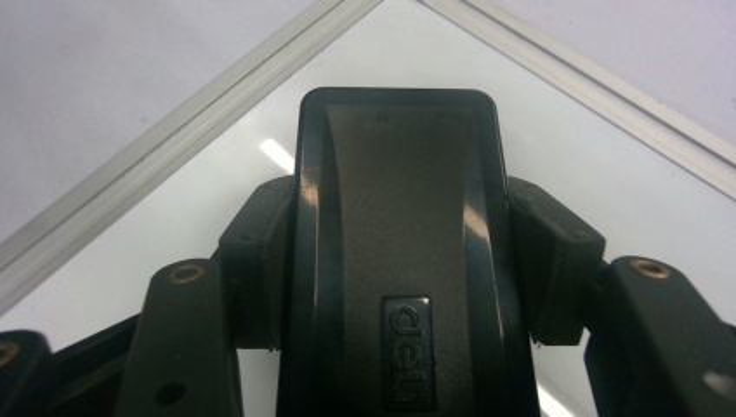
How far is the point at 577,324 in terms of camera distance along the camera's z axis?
0.073m

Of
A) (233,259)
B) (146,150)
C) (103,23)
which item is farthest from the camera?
(103,23)

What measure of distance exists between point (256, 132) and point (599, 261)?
4.29 inches

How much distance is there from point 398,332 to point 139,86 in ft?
0.455

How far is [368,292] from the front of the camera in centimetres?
7.4

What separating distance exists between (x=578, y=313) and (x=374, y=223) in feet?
0.142

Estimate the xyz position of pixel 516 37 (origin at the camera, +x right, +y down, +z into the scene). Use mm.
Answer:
(56, -64, 141)

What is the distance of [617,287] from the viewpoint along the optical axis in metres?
0.063

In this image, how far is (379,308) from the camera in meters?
0.073

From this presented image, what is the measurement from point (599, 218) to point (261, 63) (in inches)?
5.04

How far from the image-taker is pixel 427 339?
0.233 feet

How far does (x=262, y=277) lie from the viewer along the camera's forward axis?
0.068 metres

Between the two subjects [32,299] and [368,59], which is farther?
[368,59]

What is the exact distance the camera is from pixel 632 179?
12.5 centimetres

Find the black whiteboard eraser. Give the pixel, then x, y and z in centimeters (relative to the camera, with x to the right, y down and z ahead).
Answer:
(400, 252), at (0.7, 0.9, 7.7)

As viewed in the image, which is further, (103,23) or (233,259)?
(103,23)

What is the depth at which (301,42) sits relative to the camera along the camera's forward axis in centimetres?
13.9

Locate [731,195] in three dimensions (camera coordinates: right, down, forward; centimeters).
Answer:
(12.1, -0.4, 12.5)
